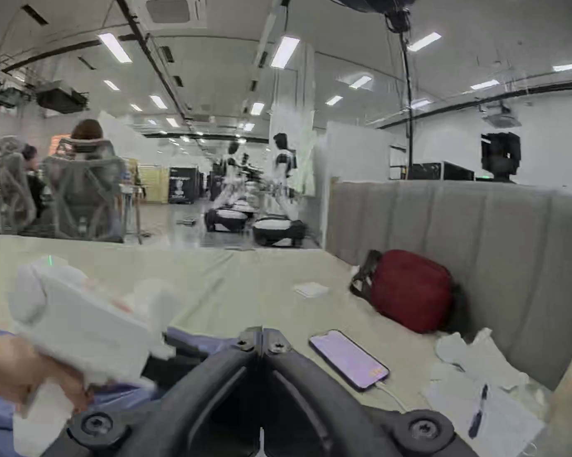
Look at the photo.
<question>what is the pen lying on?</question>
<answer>The pen is lying on some white paper.</answer>
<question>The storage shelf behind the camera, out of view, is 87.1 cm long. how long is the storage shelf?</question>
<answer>87.1 cm</answer>
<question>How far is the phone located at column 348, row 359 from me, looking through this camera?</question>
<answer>roughly 0.372 meters</answer>
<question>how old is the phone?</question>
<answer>Can't tell the phone's age from a photo.</answer>
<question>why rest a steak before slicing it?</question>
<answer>Resting helps the meat hold on to its juices when it's cut.</answer>
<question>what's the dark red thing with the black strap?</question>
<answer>a small bag</answer>
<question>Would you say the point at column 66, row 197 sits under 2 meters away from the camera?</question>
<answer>yes</answer>
